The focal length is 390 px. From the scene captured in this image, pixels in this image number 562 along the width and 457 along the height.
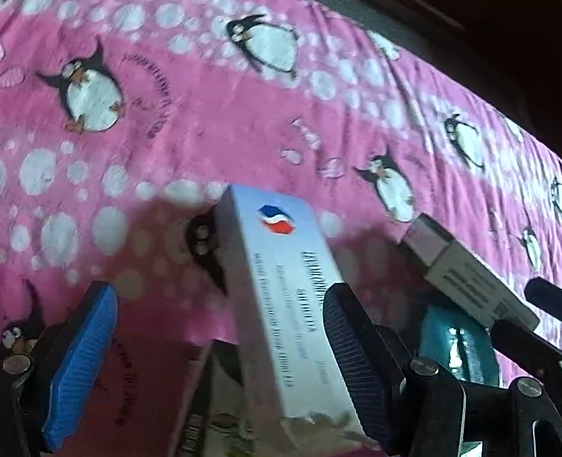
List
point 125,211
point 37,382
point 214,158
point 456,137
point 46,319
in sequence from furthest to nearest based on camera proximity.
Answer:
point 456,137 > point 214,158 > point 125,211 > point 46,319 > point 37,382

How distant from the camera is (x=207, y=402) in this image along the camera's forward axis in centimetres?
13.5

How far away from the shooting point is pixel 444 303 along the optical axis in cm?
21.7

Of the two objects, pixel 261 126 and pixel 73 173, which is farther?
pixel 261 126

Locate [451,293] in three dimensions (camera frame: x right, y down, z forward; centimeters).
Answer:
(9.5, 3.7, 19.9)

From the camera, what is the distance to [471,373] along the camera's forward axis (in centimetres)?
19.3

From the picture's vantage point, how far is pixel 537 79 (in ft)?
4.32

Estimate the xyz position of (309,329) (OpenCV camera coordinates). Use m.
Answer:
(0.011, 0.038, 0.144)

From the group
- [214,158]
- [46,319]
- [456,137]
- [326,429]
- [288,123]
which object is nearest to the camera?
[326,429]

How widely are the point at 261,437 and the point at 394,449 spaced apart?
0.07 metres

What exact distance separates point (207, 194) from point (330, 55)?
0.467ft

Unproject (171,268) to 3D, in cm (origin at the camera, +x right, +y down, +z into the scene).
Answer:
(-5.1, 1.9, 17.6)

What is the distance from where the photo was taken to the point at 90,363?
89 mm

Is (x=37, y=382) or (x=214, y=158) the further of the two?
(x=214, y=158)

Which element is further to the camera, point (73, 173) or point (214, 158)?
point (214, 158)

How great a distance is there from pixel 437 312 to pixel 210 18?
0.23 metres

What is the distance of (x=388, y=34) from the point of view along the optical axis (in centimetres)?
116.2

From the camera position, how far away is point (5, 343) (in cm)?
13.3

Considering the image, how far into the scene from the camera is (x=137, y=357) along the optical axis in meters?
0.16

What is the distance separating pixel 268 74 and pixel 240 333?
0.517 ft

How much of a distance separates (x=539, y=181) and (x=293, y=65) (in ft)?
1.00

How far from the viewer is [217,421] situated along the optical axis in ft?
0.44

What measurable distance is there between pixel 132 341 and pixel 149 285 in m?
0.03
